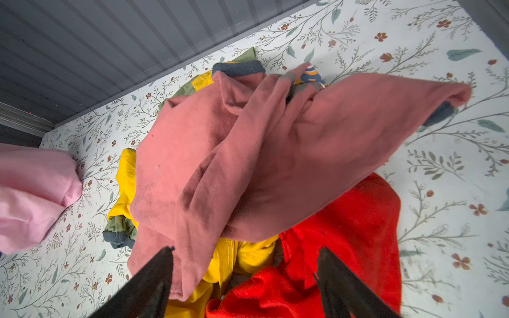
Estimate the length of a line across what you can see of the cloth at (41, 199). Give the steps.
Actual size ≈ 21.7 cm
Opposite edges: (41, 149), (41, 241)
Apparent size = 241 - 149 = 92 px
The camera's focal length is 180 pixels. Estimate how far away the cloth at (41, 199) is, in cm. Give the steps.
Distance from the camera = focal length × actual size / apparent size = 180 × 21.7 / 92 = 42.5 cm
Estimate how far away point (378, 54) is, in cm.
27.7
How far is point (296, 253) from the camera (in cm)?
19.9
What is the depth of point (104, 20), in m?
0.390
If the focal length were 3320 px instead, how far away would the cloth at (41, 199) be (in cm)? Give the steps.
Distance from the camera = focal length × actual size / apparent size = 3320 × 21.7 / 92 = 783.1 cm
